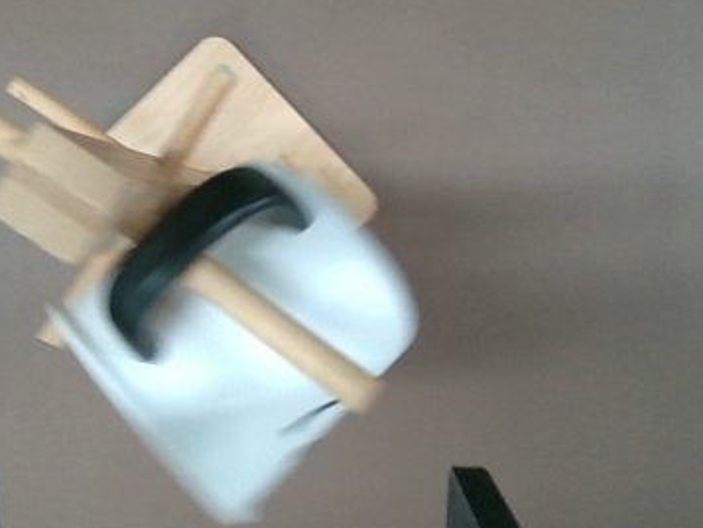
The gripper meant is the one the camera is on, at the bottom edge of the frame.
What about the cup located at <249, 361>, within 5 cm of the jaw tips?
no
